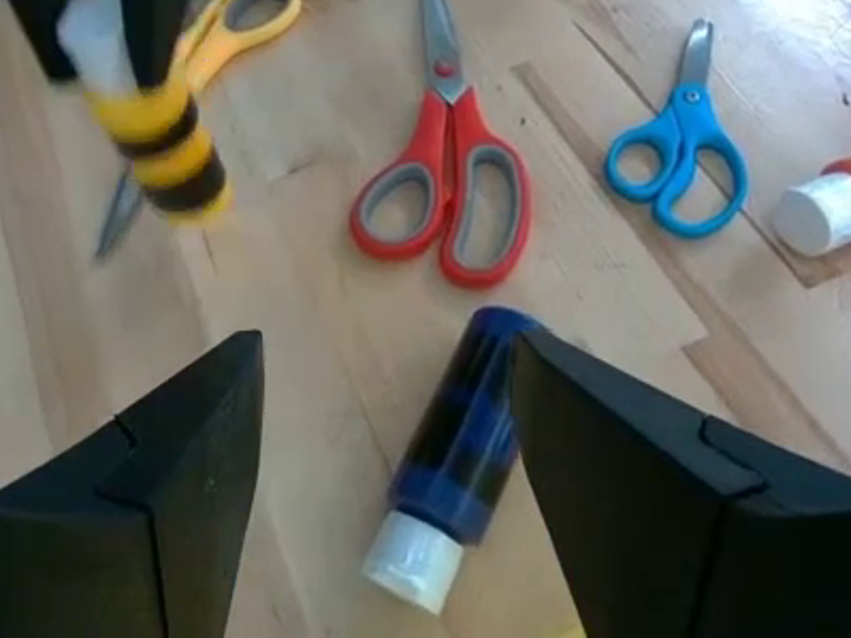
the white cap seen at (414,560) span across (inches): 1.0
the white cap seen at (414,560) camera distance (inches): 8.2
